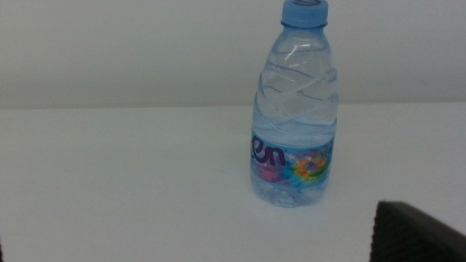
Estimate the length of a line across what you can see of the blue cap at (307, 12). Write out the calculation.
Real size ~ 3.0 cm
Endpoints: (283, 12), (327, 12)
Apparent size = 327 - 283 = 44 px
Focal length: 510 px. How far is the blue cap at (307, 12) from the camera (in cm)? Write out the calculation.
Distance from the camera = focal length * real size / apparent size = 510 * 3.0 / 44 = 34.8 cm
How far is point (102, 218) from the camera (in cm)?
42.2
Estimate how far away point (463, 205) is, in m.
0.423
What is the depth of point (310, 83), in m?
0.367
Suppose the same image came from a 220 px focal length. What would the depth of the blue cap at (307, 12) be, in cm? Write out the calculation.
Distance from the camera = focal length * real size / apparent size = 220 * 3.0 / 44 = 15.0 cm
